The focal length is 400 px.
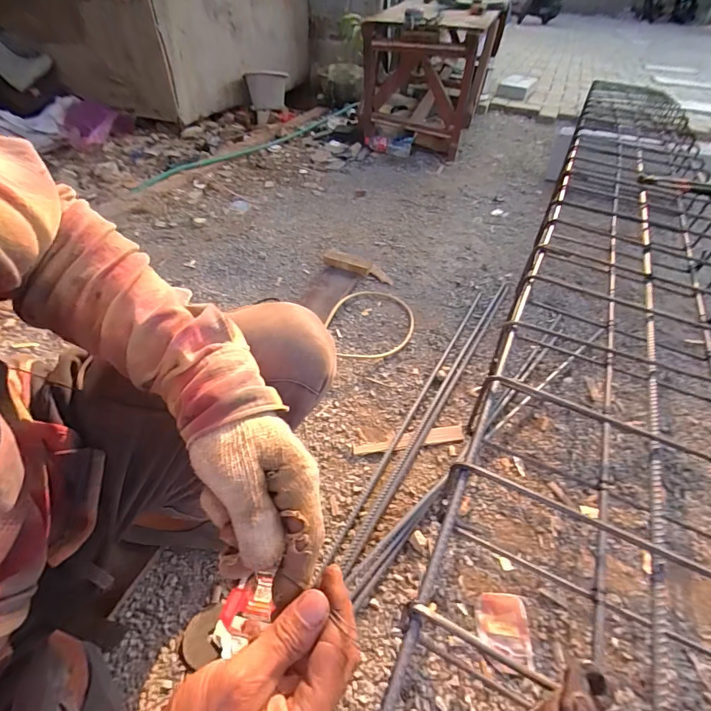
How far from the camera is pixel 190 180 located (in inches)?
58.55

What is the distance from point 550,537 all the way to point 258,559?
0.56m

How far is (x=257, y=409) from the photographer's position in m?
0.27

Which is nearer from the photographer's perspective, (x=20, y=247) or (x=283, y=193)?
(x=20, y=247)

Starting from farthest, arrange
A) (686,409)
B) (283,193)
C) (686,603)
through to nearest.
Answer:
(283,193) → (686,409) → (686,603)

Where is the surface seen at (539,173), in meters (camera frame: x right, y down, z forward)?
(0.728, -0.720, 1.563)

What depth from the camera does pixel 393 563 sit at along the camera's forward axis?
600 mm

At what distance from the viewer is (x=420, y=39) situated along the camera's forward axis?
1.42 metres

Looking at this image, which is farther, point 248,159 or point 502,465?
point 248,159

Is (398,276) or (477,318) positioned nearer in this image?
(477,318)

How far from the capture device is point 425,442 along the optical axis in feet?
2.46

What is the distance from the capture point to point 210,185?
145.7cm

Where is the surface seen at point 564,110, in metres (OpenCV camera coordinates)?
(1.012, -1.188, 1.920)

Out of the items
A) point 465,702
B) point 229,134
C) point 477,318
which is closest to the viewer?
point 465,702

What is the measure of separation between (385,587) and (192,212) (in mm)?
1271

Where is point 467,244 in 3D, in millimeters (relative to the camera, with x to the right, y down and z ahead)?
(355, -351, 1250)

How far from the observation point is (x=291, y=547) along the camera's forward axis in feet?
0.83

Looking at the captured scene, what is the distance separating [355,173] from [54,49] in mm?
1415

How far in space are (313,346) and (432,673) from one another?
459 millimetres

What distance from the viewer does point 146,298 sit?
0.949 feet

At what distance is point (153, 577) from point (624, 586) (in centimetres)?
68.7

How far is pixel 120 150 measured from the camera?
170.8 cm

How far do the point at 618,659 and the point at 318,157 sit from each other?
1.83 meters
